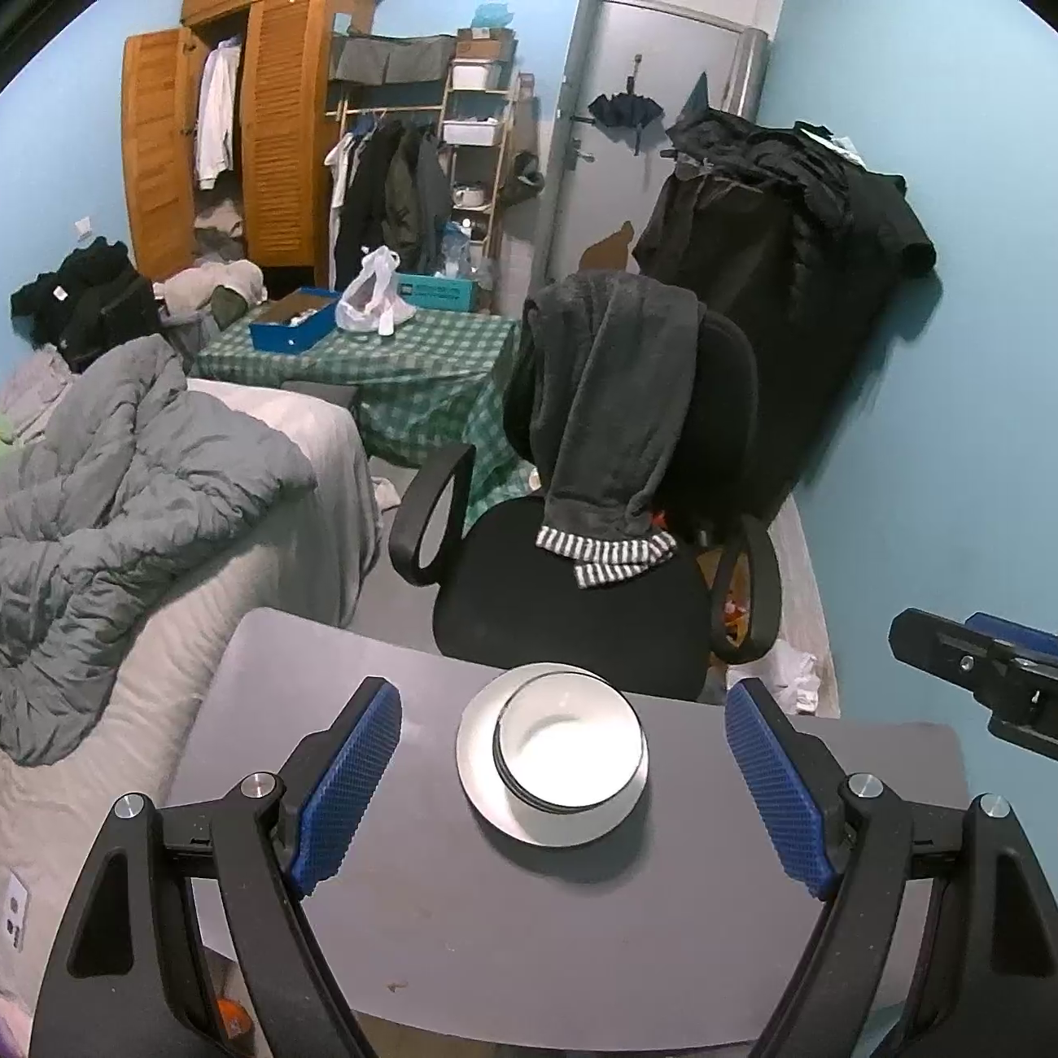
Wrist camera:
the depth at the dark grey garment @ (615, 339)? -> 73.4 cm
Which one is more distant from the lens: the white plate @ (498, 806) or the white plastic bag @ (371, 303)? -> The white plastic bag
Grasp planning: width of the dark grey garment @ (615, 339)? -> 25.2 cm
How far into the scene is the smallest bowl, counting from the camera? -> 34.2 cm
